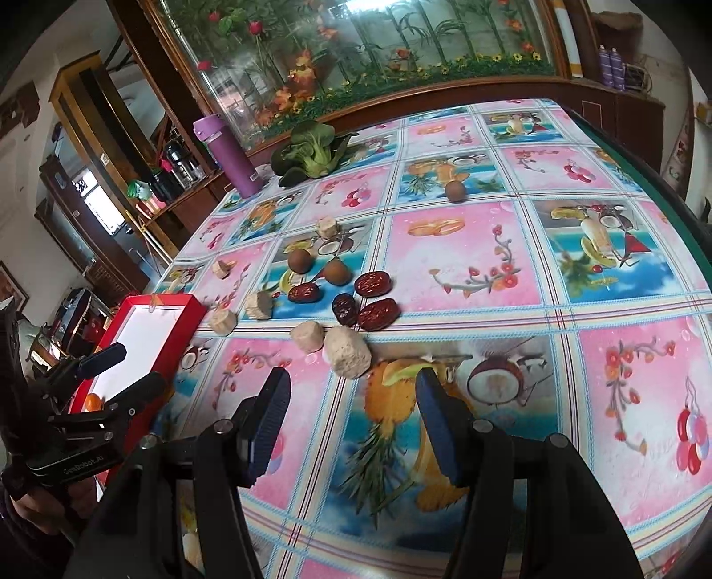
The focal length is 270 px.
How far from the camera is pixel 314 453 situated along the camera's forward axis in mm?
147

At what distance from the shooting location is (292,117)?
1142 mm

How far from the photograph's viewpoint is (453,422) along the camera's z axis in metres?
0.075

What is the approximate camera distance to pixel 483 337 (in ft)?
0.513

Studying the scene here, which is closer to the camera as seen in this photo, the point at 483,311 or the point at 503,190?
the point at 483,311

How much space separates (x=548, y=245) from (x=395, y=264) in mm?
133

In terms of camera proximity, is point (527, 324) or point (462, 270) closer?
point (527, 324)

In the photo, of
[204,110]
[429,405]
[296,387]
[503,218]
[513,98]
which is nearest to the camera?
[429,405]

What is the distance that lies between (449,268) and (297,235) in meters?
0.198

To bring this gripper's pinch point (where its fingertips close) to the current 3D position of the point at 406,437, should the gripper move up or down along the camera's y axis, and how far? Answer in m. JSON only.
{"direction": "down", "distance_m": 0.038}

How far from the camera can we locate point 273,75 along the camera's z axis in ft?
3.190

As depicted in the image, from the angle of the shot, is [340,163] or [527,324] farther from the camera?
[340,163]

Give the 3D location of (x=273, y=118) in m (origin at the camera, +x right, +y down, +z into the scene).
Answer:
(-0.413, -0.955, 1.157)

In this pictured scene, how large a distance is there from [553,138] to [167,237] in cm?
236.3

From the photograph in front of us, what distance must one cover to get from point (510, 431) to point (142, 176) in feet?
8.100

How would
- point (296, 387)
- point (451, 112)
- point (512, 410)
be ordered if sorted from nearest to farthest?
point (512, 410), point (296, 387), point (451, 112)

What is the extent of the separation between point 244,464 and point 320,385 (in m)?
0.120

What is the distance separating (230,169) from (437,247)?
0.503 meters

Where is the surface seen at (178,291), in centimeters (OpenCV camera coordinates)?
(-28.7, -1.6, 38.7)

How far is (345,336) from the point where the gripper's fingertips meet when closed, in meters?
0.041

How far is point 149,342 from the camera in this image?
30.8cm

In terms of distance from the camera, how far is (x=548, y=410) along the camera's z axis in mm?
110

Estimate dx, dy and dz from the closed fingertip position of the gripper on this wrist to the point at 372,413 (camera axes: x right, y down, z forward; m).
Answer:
(0.011, 0.030, 0.024)

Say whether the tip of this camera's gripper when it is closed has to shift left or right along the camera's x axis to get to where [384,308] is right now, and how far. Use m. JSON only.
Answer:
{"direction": "right", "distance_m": 0.020}

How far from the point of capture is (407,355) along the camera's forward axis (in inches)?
6.70

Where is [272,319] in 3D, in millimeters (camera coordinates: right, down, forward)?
(-74, 16, 245)

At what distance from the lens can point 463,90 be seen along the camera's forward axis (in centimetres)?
84.4
